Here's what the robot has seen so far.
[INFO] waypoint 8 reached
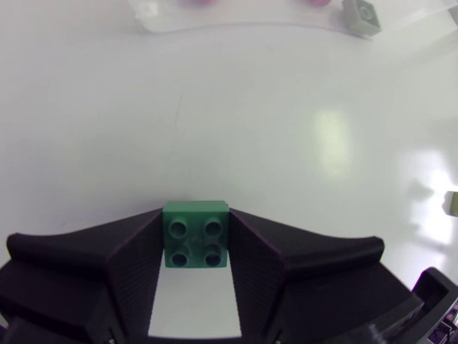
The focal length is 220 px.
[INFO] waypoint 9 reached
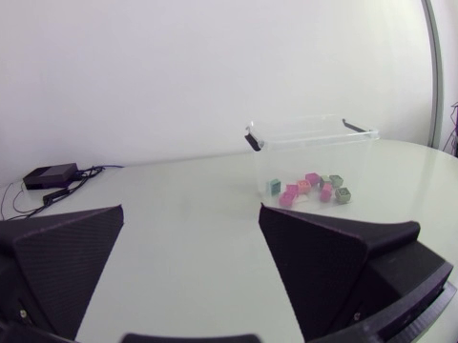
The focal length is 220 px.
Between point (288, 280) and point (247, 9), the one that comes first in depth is point (288, 280).
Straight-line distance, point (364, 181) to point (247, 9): 68 cm.
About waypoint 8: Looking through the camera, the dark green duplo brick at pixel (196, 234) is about 10 cm away.
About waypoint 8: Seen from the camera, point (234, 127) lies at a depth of 14 cm.
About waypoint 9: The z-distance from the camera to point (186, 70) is 68 cm.
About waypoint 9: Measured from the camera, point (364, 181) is 55 cm away.
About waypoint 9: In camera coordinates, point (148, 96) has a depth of 69 cm.
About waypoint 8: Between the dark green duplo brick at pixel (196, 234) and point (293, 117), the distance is 10 cm.
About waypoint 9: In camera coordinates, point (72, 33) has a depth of 53 cm.
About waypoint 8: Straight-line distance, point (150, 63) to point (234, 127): 7 cm.
